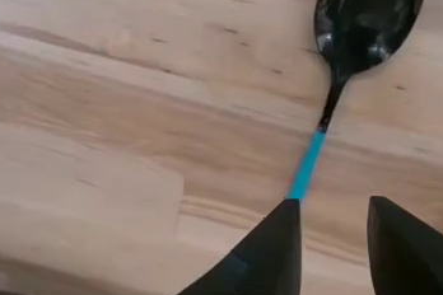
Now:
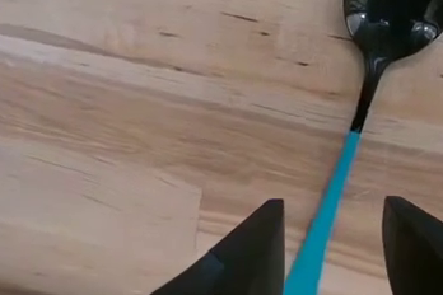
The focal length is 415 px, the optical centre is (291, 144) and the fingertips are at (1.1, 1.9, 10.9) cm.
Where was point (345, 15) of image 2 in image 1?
[314, 33]
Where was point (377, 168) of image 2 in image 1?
[338, 164]
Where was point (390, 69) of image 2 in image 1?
[352, 79]
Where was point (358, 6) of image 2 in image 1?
[325, 27]
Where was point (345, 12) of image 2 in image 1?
[314, 30]
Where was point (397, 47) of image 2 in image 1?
[358, 62]
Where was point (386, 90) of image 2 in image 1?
[348, 97]
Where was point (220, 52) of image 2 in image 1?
[205, 58]
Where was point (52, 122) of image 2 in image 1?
[52, 113]
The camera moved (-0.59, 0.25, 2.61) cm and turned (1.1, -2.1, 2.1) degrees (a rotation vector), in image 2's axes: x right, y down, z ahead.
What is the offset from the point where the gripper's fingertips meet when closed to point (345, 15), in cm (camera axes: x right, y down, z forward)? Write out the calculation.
Match in image 1: (314, 33)
Lens distortion: small
With the camera's turn undone = (314, 33) rotated by (-1.1, 2.1, -2.1) degrees = (325, 40)
Disparity in y = 40 - 15 = 25 px
Pixels from centre = 40 - 144 = -104 px
Depth = (focal length * move down - pixels from centre * move ahead) / disparity = (415 * 0.25 - (-104) * 2.61) / 25 = (103.75 - (-271.44)) / 25 = 375.19 / 25 = 15.0 cm
Right of the camera = (x - centre x) * depth / focal length = (345 - 291) * 15.0 / 415 = 2.0 cm
Down from the camera = (y - centre y) * depth / focal length = (15 - 144) * 15.0 / 415 = -4.7 cm
Offset = (right, down, depth) - fingertips = (2.0, -4.7, 15.0) - (1.1, 1.9, 10.9) = (0.9, -6.6, 4.1) cm
Between the fingers? no
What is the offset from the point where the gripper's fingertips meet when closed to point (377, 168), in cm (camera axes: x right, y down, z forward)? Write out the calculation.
Match in image 1: (338, 164)
Lens distortion: small
With the camera's turn undone = (338, 164) rotated by (-1.1, 2.1, -2.1) degrees = (354, 170)
Disparity in x = 354 - 377 = -23 px
Pixels from centre = 354 - 291 = 63 px
Depth = (focal length * move right - pixels from centre * move ahead) / disparity = (415 * (-0.59) - 63 * 2.61) / (-23) = (-244.85 - 164.43) / (-23) = -409.28 / (-23) = 17.8 cm
Right of the camera = (x - centre x) * depth / focal length = (377 - 291) * 17.8 / 415 = 3.7 cm
Down from the camera = (y - centre y) * depth / focal length = (168 - 144) * 17.8 / 415 = 1.0 cm
Offset = (right, down, depth) - fingertips = (3.7, 1.0, 17.8) - (1.1, 1.9, 10.9) = (2.6, -0.9, 6.9) cm
Between the fingers? no
